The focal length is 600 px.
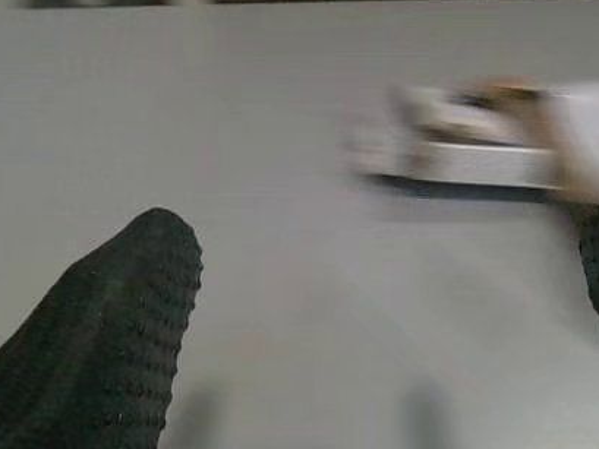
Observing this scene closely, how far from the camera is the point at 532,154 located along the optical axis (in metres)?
0.298

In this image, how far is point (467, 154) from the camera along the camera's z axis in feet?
0.977

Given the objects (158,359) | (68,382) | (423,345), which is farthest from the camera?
(423,345)

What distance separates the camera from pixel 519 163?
0.974 ft

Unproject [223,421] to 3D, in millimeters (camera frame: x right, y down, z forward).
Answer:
(-24, 62, 195)

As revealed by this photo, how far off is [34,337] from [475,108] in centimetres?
29.8

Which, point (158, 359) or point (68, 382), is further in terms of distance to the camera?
point (158, 359)

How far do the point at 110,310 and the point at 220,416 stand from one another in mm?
136

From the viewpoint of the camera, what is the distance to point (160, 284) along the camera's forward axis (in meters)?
0.084

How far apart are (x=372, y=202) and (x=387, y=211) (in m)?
0.010

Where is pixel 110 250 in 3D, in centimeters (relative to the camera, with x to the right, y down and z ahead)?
(-2.5, 0.3, 8.2)

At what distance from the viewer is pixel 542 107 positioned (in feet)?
1.037

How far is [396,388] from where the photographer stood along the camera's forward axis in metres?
0.210

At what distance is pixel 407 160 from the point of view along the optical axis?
1.023 feet

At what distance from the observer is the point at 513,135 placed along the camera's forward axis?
312 mm

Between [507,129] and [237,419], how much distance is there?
0.689ft

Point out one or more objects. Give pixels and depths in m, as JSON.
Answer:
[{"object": "flat white wrapper", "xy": [466, 141], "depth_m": 0.305}]
